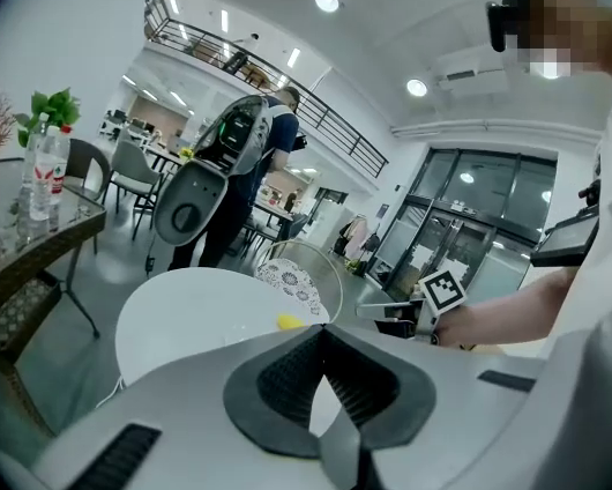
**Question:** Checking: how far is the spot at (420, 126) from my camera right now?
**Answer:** roughly 390 centimetres

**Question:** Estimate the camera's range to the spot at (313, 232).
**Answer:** roughly 635 centimetres

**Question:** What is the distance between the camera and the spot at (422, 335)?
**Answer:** roughly 24 centimetres

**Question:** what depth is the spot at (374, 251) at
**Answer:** roughly 476 centimetres

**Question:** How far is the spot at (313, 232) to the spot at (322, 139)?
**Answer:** roughly 321 centimetres

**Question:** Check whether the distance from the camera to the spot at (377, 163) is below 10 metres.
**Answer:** yes

